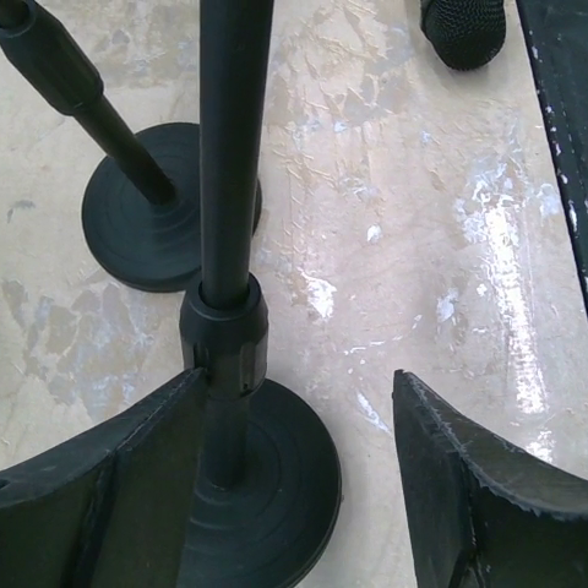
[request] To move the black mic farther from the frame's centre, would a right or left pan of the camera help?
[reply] left
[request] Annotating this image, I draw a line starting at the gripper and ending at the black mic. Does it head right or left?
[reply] right
